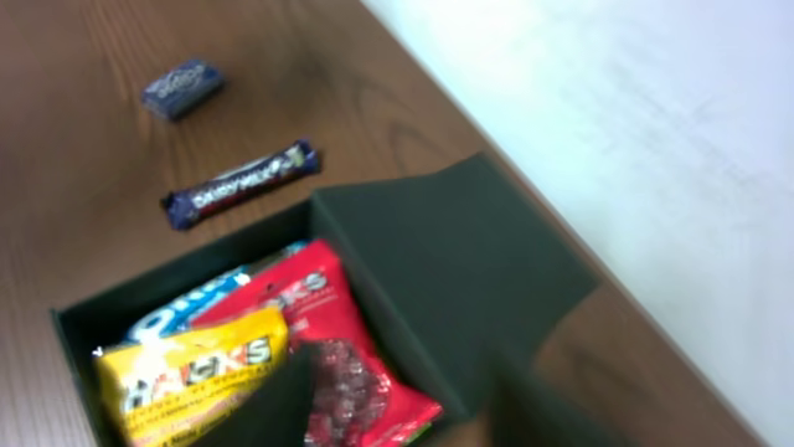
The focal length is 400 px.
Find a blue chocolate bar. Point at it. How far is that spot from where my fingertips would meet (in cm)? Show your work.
Where the fingertips would meet: pixel (392, 369), depth ≈ 9.5 cm
Blue chocolate bar: pixel (186, 86), depth ≈ 42.1 cm
Forward = object depth - fingertip depth = 42.1 - 9.5 = 32.6 cm
Right of the fingertips ≈ -21.7 cm
Down from the fingertips ≈ -17.7 cm
Total distance = sqrt(forward^2 + right^2 + down^2) = sqrt(32.6^2 + (-21.7)^2 + (-17.7)^2) = 43.0 cm
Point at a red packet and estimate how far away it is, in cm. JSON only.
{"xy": [370, 411], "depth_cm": 27.2}
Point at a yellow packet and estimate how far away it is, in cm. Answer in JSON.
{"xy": [178, 379], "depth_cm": 24.4}
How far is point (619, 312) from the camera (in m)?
0.420
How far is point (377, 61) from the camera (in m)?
0.539
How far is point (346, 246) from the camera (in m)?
0.307
